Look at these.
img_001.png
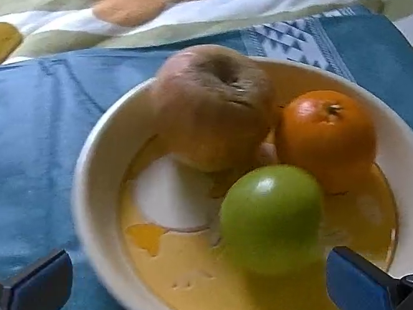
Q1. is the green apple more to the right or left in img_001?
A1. right

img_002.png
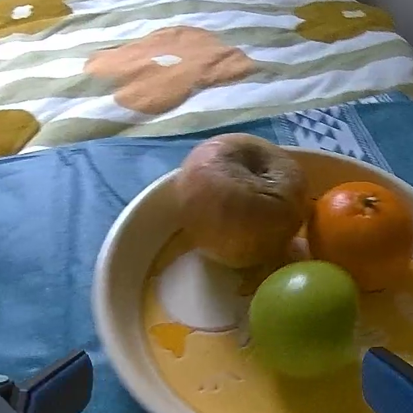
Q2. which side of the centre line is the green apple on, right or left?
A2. right

